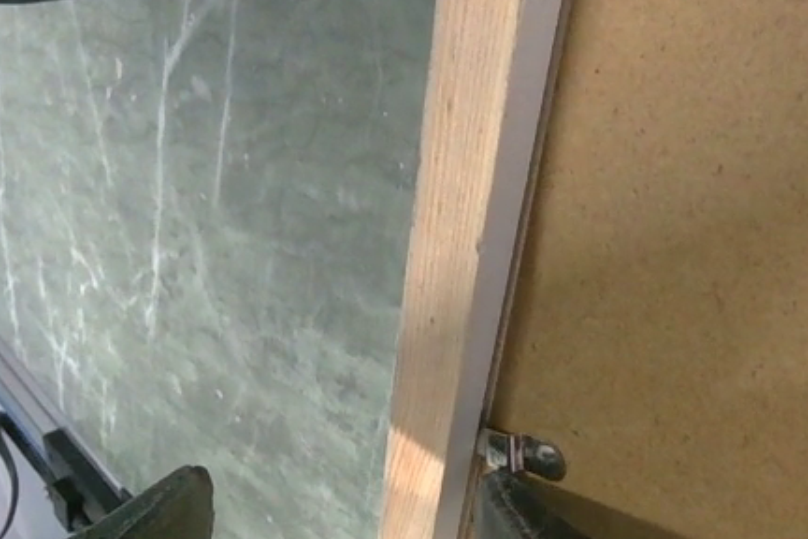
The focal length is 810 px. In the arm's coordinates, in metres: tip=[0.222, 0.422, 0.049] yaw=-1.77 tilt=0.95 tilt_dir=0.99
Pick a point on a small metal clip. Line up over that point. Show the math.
Small metal clip: pixel (517, 453)
Where the gripper would land: (402, 457)
Error right in the picture ~ 0.021 m
Error up in the picture ~ 0.008 m
Picture right, in the arm's axes = (cos(yaw), sin(yaw)) = (cos(-1.77), sin(-1.77)) = (-0.198, -0.980)
Picture up, in the arm's axes = (-sin(yaw), cos(yaw)) = (0.980, -0.198)
Move = error right * picture right + error up * picture up = 0.021 * (-0.198, -0.980) + 0.008 * (0.980, -0.198) = (0.004, -0.022) m
New position = tip + move = (0.222, 0.422) + (0.004, -0.022) = (0.226, 0.400) m
Distance to move = sqrt(0.004**2 + (-0.022)**2) = 0.022 m
Lined up before moving (within 0.02 m)? 0.022 >= 0.02, so no
